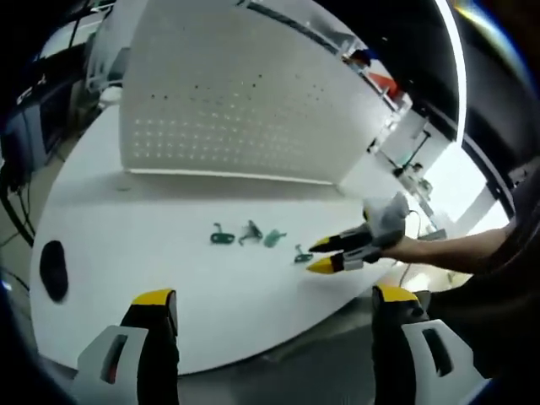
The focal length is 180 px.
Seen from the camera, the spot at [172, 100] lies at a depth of 0.241 meters.
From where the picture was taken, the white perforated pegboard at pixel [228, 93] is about 0.277 meters away.
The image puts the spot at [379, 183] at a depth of 1.065 meters.
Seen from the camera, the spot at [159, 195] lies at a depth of 0.310 meters.
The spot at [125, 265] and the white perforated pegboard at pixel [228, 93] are 0.343 meters apart.
